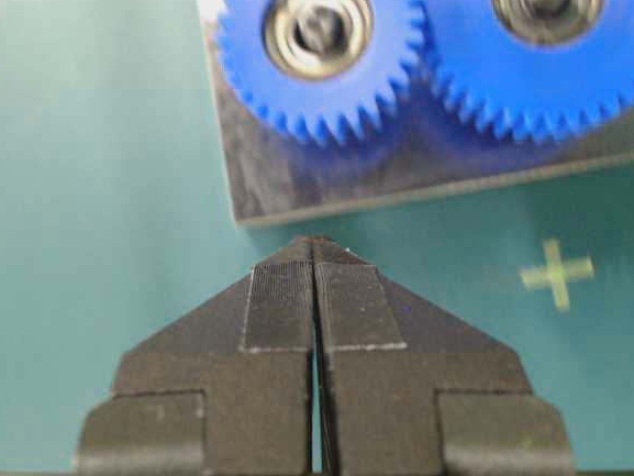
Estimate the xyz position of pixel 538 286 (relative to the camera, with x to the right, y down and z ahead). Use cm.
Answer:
(8.3, 1.8, 26.9)

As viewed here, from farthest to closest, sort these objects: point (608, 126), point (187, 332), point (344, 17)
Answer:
1. point (608, 126)
2. point (344, 17)
3. point (187, 332)

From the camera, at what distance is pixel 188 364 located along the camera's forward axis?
8.5 cm

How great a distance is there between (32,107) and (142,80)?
46mm

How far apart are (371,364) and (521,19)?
166 millimetres

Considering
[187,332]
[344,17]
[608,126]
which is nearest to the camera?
[187,332]

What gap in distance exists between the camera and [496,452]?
0.248 feet

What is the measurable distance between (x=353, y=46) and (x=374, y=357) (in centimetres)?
14.1

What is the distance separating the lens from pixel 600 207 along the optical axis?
0.268 m

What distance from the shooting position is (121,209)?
281mm

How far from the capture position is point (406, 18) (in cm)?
20.5

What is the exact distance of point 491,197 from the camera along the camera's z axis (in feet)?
0.890

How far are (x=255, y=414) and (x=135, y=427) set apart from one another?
0.013 metres

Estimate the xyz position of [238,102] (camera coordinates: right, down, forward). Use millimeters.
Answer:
(-28, -49, 258)

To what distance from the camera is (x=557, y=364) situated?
0.878 ft

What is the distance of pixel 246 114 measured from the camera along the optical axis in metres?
0.256

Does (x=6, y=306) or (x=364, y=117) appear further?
(x=6, y=306)

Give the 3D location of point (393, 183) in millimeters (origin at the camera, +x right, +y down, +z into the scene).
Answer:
(27, -19, 251)

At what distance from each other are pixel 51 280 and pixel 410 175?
5.81 inches

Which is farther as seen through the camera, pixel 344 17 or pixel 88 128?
pixel 88 128

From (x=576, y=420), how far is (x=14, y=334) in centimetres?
22.0

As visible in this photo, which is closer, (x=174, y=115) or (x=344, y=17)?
(x=344, y=17)

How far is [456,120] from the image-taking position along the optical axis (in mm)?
250
